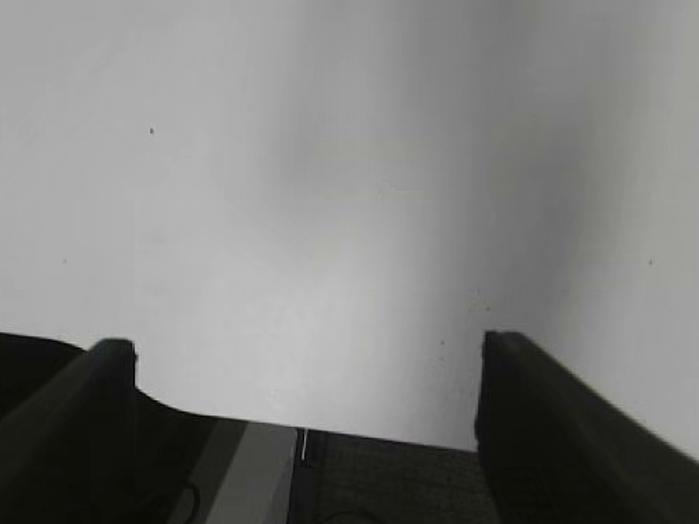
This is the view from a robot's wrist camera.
please estimate depth for point column 537, row 467
(A) 4.8 centimetres
(B) 9.8 centimetres
B

please estimate depth for point column 330, row 200
(A) 26.5 centimetres
(B) 39.2 centimetres
A

please estimate depth for point column 338, row 307
(A) 27.3 centimetres
(B) 7.1 centimetres
(C) 3.6 centimetres
(D) 13.9 centimetres
A

please estimate depth for point column 124, row 495
(A) 11.3 centimetres
(B) 3.5 centimetres
(C) 6.3 centimetres
A

please estimate depth for point column 107, row 225
(A) 27.1 centimetres
(B) 103.4 centimetres
(C) 13.9 centimetres
(D) 52.9 centimetres
A

